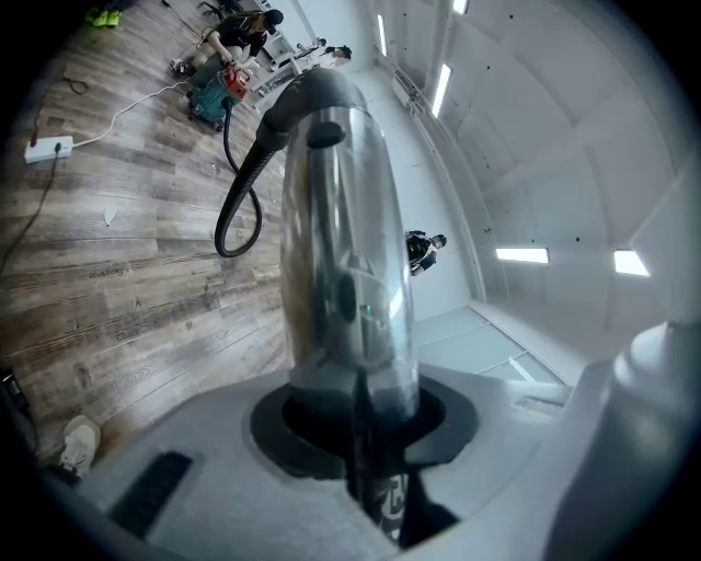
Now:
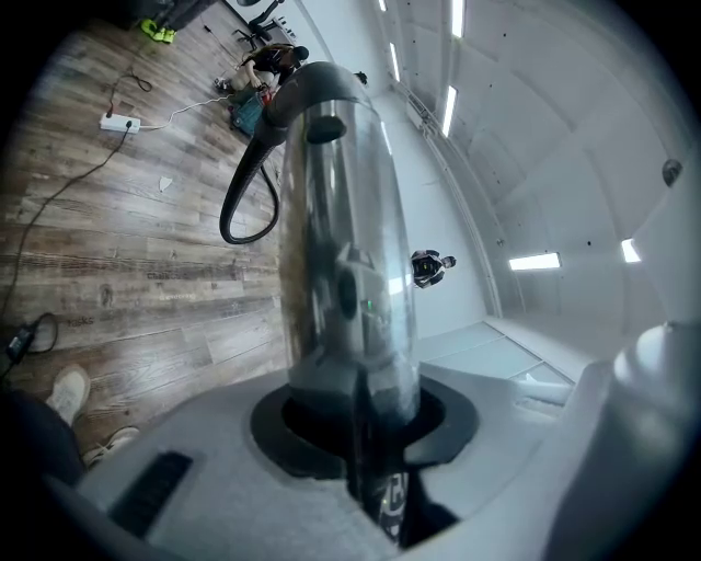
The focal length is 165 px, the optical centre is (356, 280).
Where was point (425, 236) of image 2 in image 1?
[411, 219]
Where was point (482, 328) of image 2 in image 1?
[467, 313]
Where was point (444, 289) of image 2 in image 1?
[433, 273]
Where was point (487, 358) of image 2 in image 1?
[473, 346]
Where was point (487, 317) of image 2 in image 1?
[472, 301]
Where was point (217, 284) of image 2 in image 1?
[192, 322]
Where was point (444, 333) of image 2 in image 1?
[429, 317]
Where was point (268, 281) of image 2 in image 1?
[249, 299]
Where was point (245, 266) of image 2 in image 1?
[220, 291]
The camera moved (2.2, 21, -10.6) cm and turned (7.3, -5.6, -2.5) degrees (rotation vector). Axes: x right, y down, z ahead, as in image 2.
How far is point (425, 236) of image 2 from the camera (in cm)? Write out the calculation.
In image 1: (411, 219)
Lens distortion: small
With the camera's turn undone = (411, 219) rotated by (-7.3, 5.6, 2.5) degrees = (429, 243)
Shift in y = 243 - 236 = 7 px, too small to triangulate
Estimated depth ≈ 380.3 cm
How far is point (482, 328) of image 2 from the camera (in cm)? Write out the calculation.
In image 1: (467, 313)
Lens distortion: too large to triangulate
Estimated depth ≈ 306.4 cm
